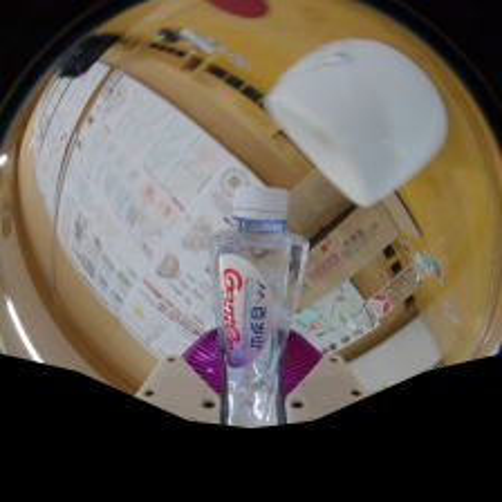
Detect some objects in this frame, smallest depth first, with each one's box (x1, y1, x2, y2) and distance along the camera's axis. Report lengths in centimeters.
brown cardboard box: [298, 204, 401, 312], 34.5 cm
brown cardboard box: [287, 170, 352, 240], 38.5 cm
white printed poster: [56, 72, 260, 359], 60.6 cm
white printed poster: [291, 280, 365, 354], 69.9 cm

